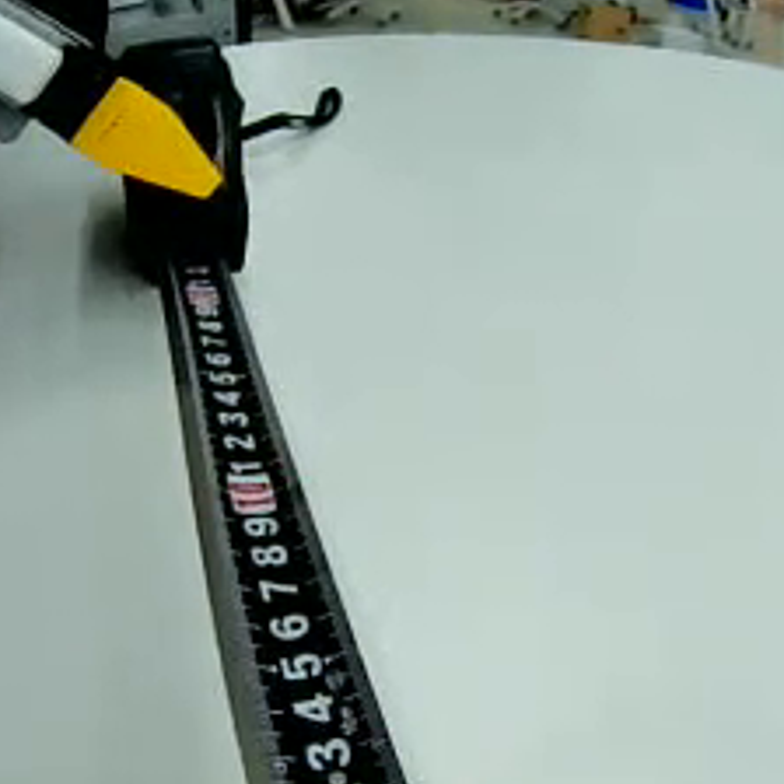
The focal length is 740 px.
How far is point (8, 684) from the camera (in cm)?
14.4
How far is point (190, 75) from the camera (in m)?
0.230
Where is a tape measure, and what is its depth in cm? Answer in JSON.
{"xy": [316, 747], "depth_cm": 12.7}
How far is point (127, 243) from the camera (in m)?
0.276
